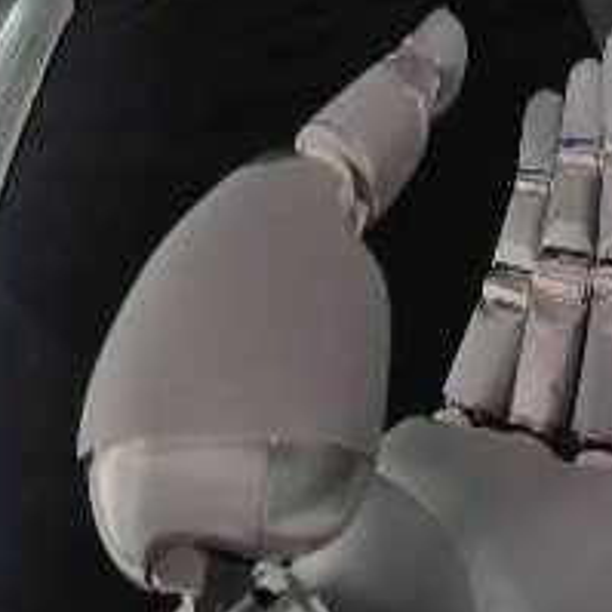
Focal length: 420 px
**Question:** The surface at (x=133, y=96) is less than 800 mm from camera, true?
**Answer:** no

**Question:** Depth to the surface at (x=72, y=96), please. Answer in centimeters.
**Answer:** 125.0 cm

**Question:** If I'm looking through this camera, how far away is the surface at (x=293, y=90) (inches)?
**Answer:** 36.1 in

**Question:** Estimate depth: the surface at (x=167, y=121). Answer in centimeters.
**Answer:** 103.9 cm

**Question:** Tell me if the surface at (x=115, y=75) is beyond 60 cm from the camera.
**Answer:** yes

